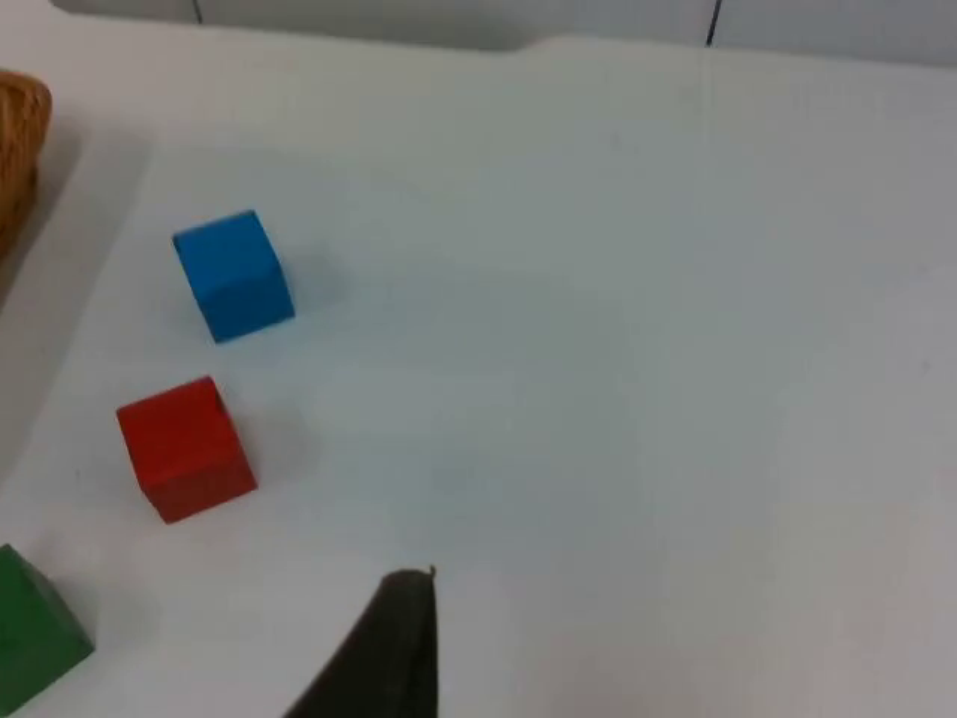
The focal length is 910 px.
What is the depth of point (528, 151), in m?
0.632
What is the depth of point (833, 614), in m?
0.458
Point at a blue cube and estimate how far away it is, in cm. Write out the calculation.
Position in the image: (231, 262)
Opposite edges: (213, 222), (256, 329)
Apparent span = sqrt((256 - 213)^2 + (329 - 222)^2) = 115 px
Real span ≈ 6.6 cm
Distance = focal length * real span / apparent span = 910 * 6.6 / 115 = 52.2 cm
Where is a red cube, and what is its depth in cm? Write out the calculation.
Position in the image: (184, 448)
Opposite edges: (161, 393), (207, 507)
Apparent span = sqrt((207 - 161)^2 + (507 - 393)^2) = 123 px
Real span ≈ 6.4 cm
Distance = focal length * real span / apparent span = 910 * 6.4 / 123 = 47.3 cm
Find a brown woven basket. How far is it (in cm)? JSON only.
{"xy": [24, 96], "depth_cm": 56.6}
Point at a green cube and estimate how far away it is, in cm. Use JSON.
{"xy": [45, 642], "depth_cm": 40.9}
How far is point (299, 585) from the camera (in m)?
0.464
